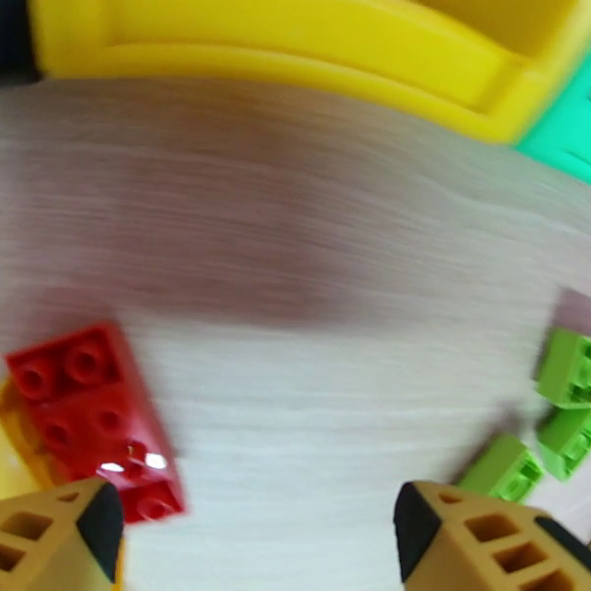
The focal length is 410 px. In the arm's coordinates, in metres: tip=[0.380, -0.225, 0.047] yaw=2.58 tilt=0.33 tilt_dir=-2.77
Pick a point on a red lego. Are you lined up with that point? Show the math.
Red lego: pixel (93, 419)
Spot straight below the gripper: (237, 427)
Gap right in the image ≈ -0.041 m
Gap up in the image ≈ 0.017 m
Image right, in the arm's axes = (cos(yaw), sin(yaw)) = (cos(2.58), sin(2.58)) = (-0.846, 0.533)
Image up, in the arm's axes = (-sin(yaw), cos(yaw)) = (-0.533, -0.846)
Move = gap right × image right + gap up × image up = -0.041 × (-0.846, 0.533) + 0.017 × (-0.533, -0.846) = (0.026, -0.036) m
Target = tip + move = (0.380, -0.225) + (0.026, -0.036) = (0.406, -0.261) m
Length of the move = √(0.026² + (-0.036)²) = 0.044 m
Lined up (within 0.02 m)? 0.044 ≥ 0.02, so no
